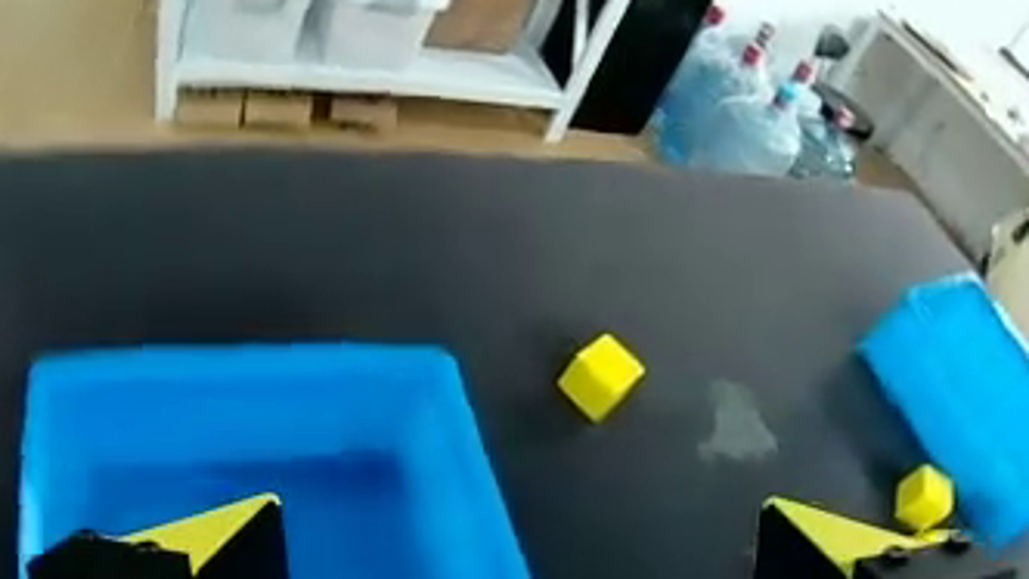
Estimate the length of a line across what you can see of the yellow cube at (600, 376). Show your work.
Physical span ≈ 4.1 cm
Opposite edges: (574, 403), (626, 350)
Apparent span = √((626 − 574)² + (403 − 350)²) = 74 px
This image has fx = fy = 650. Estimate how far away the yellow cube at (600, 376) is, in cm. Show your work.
Depth = focal length × physical span ÷ apparent span = 650 × 4.1 ÷ 74 = 36.0 cm
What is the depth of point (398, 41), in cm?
149.5
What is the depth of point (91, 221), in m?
0.317
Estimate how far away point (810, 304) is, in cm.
52.1
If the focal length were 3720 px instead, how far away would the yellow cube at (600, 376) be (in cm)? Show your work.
Depth = focal length × physical span ÷ apparent span = 3720 × 4.1 ÷ 74 = 206.1 cm
